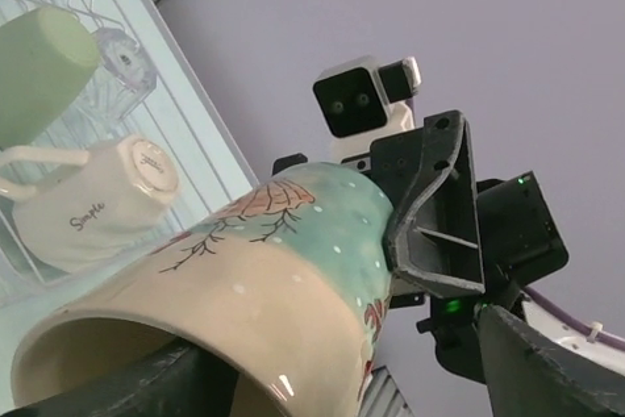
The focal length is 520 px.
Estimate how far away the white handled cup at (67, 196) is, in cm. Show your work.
Actual size ≈ 12.6 cm
Endpoints: (17, 230), (151, 141)
Size in the image = √((151 - 17)² + (230 - 141)²) = 161 px
Depth = focal length · actual size / size in the image = 520 · 12.6 / 161 = 40.7 cm
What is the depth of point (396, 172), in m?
0.293
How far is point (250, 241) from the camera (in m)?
0.151
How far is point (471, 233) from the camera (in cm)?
26.7
